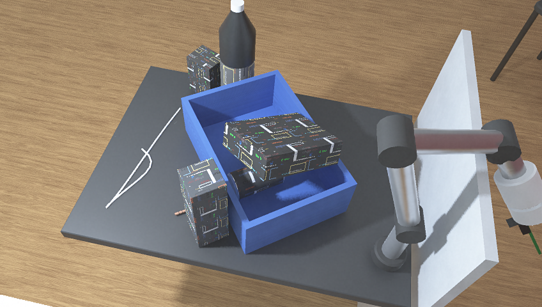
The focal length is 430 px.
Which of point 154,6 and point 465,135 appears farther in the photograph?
point 154,6

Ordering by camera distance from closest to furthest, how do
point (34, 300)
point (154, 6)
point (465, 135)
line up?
point (465, 135) → point (34, 300) → point (154, 6)

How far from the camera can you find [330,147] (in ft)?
2.993

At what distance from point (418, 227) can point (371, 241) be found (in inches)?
7.73

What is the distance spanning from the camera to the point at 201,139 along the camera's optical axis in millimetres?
969

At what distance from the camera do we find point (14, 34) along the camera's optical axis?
7.531 ft

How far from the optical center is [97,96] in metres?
2.073

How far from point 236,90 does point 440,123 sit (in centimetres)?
49.5

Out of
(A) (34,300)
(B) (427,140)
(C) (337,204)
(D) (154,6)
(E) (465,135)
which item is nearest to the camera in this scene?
(B) (427,140)

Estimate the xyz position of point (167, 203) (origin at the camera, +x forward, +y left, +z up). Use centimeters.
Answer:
(100.4, 24.0, -11.6)

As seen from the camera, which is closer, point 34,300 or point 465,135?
point 465,135

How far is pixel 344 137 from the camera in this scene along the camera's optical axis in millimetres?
1155

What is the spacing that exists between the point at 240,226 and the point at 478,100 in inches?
21.06

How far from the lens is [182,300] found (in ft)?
5.020

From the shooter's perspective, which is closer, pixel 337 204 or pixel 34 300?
pixel 337 204

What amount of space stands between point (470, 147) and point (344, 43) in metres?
1.830

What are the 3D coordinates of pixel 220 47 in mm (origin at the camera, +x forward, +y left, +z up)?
(1036, 120, 254)

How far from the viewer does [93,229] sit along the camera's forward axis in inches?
37.59

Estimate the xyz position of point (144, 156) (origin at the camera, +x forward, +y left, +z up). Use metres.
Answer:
(1.074, 0.312, -0.007)

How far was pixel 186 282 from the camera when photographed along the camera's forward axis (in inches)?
61.76

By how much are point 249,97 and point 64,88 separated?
4.432ft

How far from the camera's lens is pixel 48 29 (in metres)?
2.333

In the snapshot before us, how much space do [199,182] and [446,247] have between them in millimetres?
480
